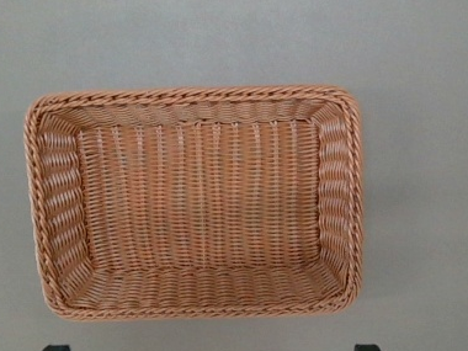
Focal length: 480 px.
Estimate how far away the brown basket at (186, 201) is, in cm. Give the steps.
True size ≈ 33.8 cm
Edge pixels: (32, 207), (360, 197)
Apparent size = sqrt((360 - 32)^2 + (207 - 197)^2) = 328 px
Distance from the camera = focal length * true size / apparent size = 480 * 33.8 / 328 = 49.5 cm
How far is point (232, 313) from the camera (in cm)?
51.3
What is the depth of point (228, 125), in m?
0.535
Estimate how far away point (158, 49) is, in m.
0.523
